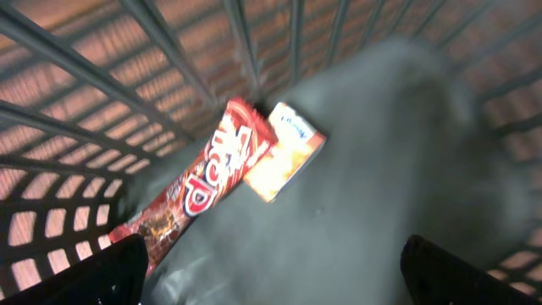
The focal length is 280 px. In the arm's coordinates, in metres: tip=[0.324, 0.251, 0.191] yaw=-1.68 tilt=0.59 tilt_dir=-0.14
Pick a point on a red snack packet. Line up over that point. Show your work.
Red snack packet: at (243, 138)
Spot straight below the gripper: (268, 212)
Offset right in the picture ≈ -0.022 m
Offset up in the picture ≈ 0.064 m
Picture right, in the arm's axes = (cos(yaw), sin(yaw)) = (cos(-1.68), sin(-1.68)) = (-0.109, -0.994)
Picture up, in the arm's axes = (-sin(yaw), cos(yaw)) = (0.994, -0.109)
Move = offset right · picture right + offset up · picture up = -0.022 · (-0.109, -0.994) + 0.064 · (0.994, -0.109) = (0.066, 0.015) m
New position = tip + move = (0.324, 0.251) + (0.066, 0.015) = (0.390, 0.266) m
Distance to move = √(0.066² + 0.015²) = 0.068 m
Lined up already (within 0.02 m)? 0.068 ≥ 0.02, so no
